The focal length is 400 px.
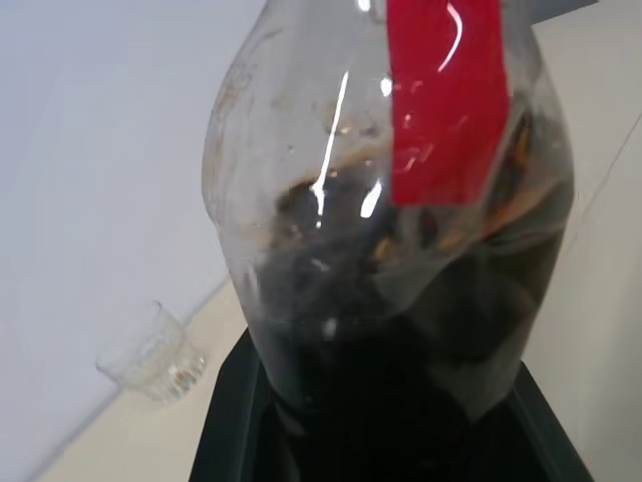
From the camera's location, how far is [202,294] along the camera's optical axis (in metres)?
0.50

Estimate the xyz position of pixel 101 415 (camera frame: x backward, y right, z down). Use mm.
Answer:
(-433, -244, 190)

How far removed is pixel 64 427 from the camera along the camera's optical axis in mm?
415

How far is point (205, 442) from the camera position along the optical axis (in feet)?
0.21

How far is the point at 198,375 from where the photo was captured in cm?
38.3

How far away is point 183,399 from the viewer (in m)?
0.38

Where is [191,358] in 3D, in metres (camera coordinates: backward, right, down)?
(-0.381, -0.127, 0.111)

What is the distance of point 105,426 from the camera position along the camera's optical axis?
0.41 m

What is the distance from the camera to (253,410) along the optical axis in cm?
6.4

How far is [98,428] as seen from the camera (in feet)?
1.37

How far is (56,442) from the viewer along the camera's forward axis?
0.41 m

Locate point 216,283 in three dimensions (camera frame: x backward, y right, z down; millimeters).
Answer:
(-513, -137, 52)
